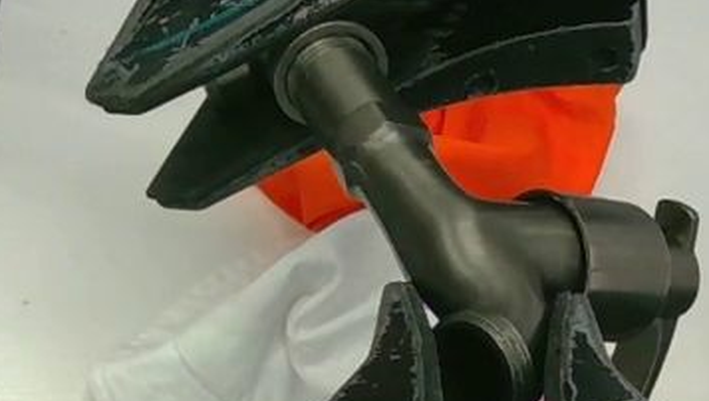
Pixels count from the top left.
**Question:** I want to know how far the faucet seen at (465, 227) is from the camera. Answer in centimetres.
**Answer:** 15 cm

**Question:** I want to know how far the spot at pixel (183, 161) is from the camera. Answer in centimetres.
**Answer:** 21 cm

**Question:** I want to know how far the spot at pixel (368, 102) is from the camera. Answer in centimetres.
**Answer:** 17 cm

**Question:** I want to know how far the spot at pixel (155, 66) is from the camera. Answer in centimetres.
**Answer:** 18 cm

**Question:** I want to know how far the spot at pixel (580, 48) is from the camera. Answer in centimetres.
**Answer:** 21 cm

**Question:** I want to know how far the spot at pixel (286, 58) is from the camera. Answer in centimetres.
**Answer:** 19 cm

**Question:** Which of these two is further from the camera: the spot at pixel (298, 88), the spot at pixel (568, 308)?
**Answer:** The spot at pixel (298, 88)

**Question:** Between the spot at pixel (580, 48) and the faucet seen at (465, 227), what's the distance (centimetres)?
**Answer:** 8 cm

